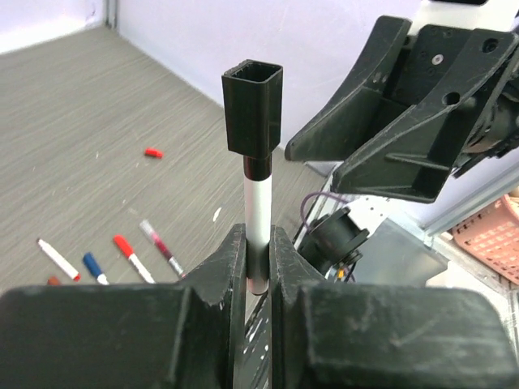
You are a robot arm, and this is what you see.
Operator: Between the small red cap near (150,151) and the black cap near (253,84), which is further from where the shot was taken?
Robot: the small red cap
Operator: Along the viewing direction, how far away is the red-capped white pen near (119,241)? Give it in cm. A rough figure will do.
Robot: approx. 50 centimetres
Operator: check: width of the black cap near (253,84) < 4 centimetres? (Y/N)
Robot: Y
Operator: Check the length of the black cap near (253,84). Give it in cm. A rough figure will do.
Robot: approx. 3 centimetres
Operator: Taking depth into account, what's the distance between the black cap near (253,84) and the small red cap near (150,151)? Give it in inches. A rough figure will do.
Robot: approx. 23 inches
